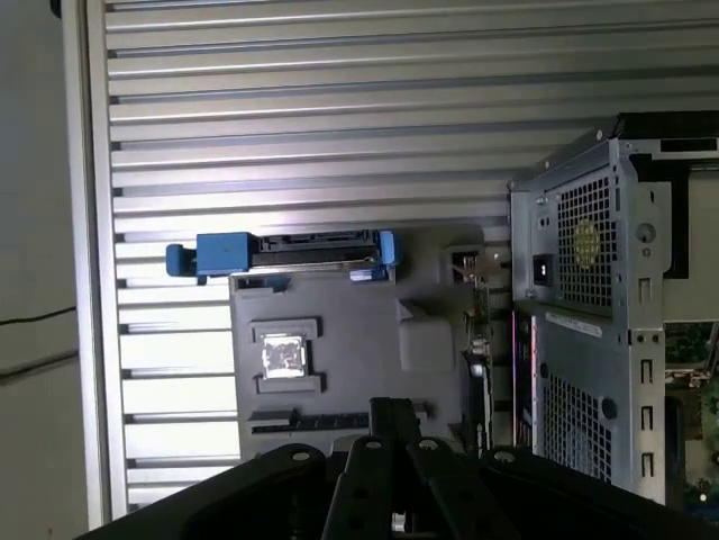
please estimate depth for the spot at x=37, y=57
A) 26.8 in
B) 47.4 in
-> B
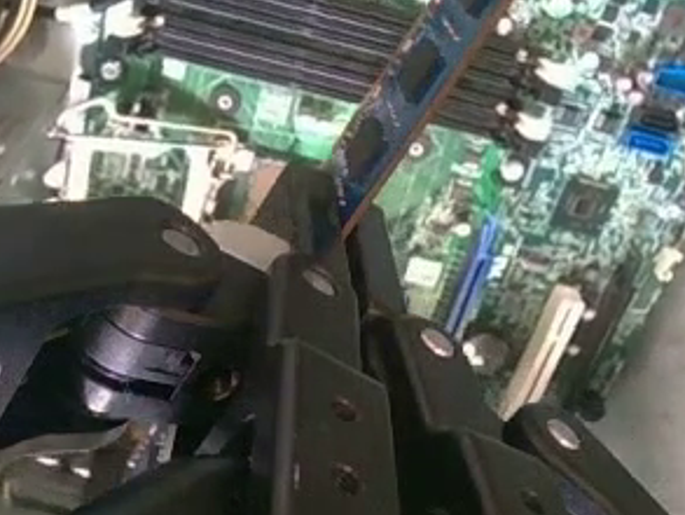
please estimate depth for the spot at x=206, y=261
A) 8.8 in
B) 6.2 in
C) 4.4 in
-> C
